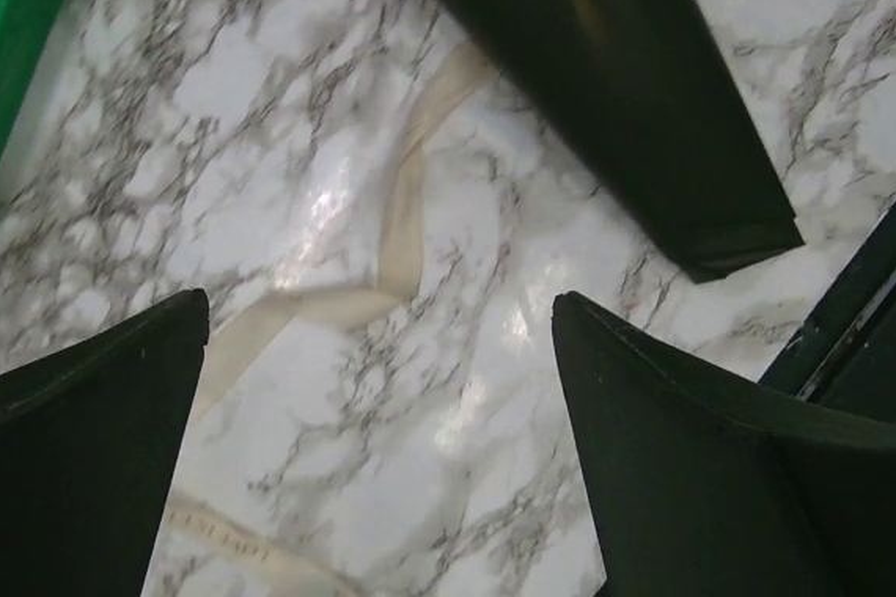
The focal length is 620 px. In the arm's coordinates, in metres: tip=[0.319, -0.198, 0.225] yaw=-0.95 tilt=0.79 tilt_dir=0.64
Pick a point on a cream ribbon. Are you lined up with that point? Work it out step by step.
Cream ribbon: pixel (345, 307)
Going straight down, the gripper lands at: (401, 230)
Offset right in the image ≈ -0.033 m
Offset up in the image ≈ -0.045 m
Image right, in the arm's axes = (cos(yaw), sin(yaw)) = (cos(-0.95), sin(-0.95)) = (0.582, -0.813)
Image up, in the arm's axes = (-sin(yaw), cos(yaw)) = (0.813, 0.582)
Move = offset right × image right + offset up × image up = -0.033 × (0.582, -0.813) + (-0.045) × (0.813, 0.582) = (-0.056, 0.001) m
Goal = tip + move = (0.319, -0.198) + (-0.056, 0.001) = (0.263, -0.197) m
Distance to move = √((-0.056)² + 0.001²) = 0.056 m
Lined up (within 0.02 m)? 0.056 ≥ 0.02, so no
